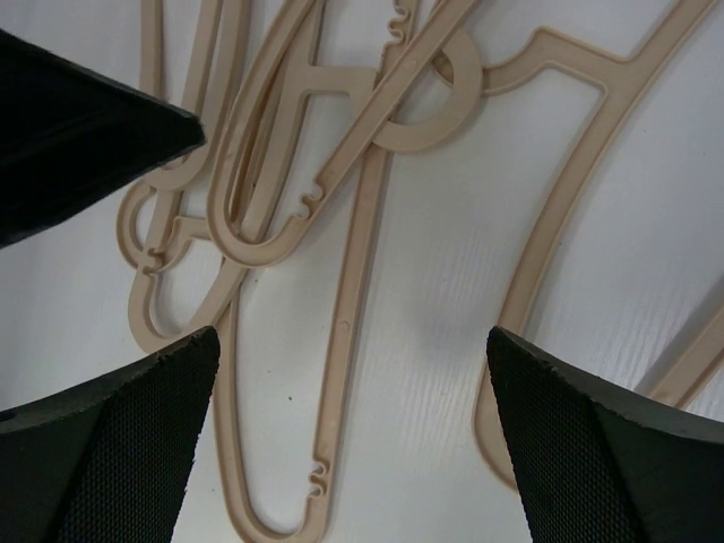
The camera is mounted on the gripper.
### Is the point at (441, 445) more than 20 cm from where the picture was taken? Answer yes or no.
yes

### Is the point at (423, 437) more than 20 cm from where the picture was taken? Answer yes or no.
yes

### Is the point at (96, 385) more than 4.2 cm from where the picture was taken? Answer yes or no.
yes

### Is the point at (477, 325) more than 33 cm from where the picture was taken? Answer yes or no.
no

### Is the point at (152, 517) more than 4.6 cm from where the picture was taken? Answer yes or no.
yes

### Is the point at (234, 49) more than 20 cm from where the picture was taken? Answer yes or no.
yes

